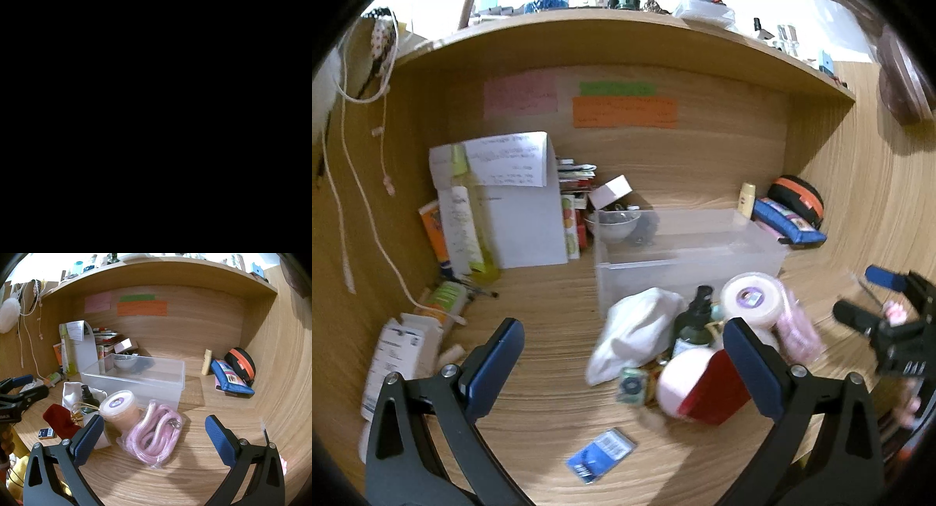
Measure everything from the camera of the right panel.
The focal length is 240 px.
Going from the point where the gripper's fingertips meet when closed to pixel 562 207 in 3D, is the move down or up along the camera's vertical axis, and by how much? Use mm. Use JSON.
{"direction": "up", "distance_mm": 100}

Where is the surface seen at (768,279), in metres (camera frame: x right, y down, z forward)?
(0.151, 0.028, 0.216)

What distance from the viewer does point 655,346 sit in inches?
7.87

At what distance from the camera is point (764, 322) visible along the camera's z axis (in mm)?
180

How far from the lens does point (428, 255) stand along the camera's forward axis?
29.1cm

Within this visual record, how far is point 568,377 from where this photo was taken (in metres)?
0.21

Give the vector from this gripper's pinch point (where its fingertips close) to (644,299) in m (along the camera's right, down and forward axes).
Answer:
(0.016, 0.002, 0.052)

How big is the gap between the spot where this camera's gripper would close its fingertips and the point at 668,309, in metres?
0.07

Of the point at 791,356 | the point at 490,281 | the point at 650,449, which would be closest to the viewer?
the point at 650,449

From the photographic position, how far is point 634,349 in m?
0.19

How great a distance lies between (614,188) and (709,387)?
0.35m

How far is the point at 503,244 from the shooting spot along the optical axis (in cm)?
35.7

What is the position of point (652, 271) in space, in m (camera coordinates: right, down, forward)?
(0.031, 0.021, 0.256)

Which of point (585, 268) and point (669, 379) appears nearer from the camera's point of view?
point (669, 379)

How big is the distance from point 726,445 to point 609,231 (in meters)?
0.35

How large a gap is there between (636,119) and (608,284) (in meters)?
0.34

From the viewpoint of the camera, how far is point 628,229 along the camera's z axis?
1.329 ft

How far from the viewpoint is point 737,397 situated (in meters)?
0.12

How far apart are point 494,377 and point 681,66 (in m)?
0.51

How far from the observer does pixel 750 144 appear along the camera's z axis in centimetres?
47.1

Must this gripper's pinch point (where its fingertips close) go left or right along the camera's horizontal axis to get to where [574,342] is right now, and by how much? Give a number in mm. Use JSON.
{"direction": "left", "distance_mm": 55}

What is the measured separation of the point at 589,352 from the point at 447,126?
48.3cm

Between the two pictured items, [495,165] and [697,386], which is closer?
[697,386]

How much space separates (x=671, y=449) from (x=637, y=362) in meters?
0.09

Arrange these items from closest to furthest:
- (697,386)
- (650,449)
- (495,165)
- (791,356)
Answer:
1. (697,386)
2. (650,449)
3. (791,356)
4. (495,165)

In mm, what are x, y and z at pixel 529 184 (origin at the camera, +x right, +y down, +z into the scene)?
(-118, -86, 279)

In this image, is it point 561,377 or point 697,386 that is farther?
point 561,377
